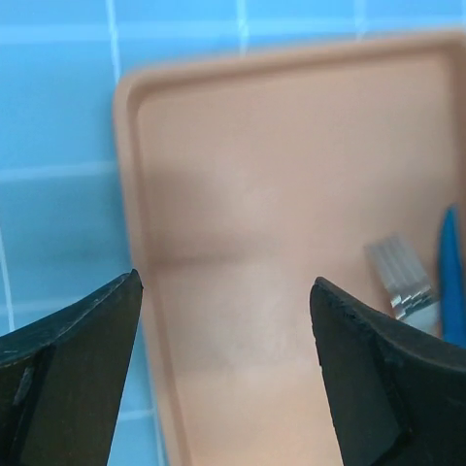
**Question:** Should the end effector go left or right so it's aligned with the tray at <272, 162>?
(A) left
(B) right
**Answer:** B

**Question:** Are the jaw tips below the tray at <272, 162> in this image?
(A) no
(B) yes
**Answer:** B

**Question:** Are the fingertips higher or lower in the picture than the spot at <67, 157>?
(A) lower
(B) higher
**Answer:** A

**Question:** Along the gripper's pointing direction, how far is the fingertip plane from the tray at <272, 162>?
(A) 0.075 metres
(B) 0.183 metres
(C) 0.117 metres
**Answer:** C

